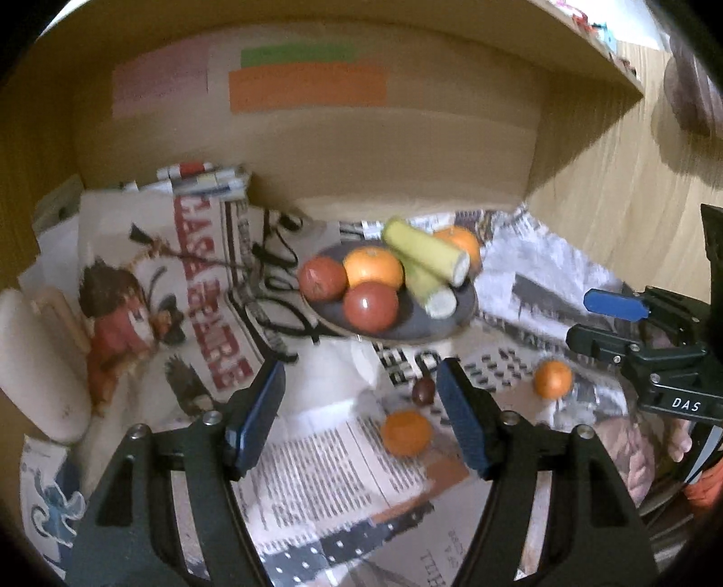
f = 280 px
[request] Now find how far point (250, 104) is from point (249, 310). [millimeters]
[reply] around 254 mm
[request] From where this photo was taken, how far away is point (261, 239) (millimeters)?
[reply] around 286 mm
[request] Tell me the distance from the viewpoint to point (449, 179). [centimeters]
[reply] around 41.4 cm
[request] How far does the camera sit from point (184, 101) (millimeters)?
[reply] around 232 mm
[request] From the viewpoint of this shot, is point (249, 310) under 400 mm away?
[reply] yep
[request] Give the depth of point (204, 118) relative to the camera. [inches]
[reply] around 10.2 in
